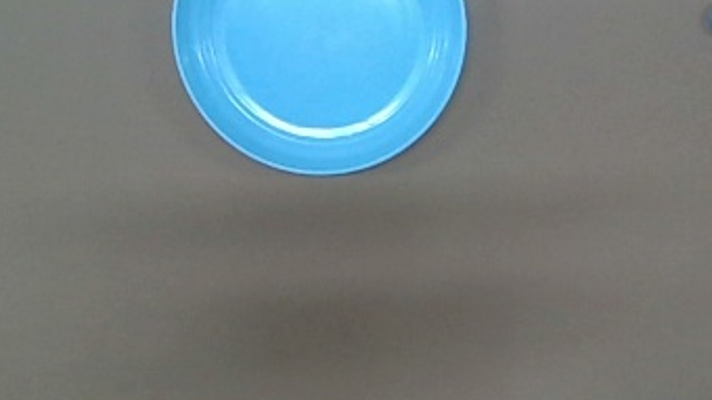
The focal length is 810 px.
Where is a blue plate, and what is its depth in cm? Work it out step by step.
Location: (319, 11)
Endpoints: (172, 27), (465, 27)
Apparent size = 465 - 172 = 293 px
Physical size ~ 19.8 cm
Depth = focal length * physical size / apparent size = 810 * 19.8 / 293 = 54.7 cm
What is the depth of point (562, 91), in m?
0.58
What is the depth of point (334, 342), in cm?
60.2
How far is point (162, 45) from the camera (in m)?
0.56
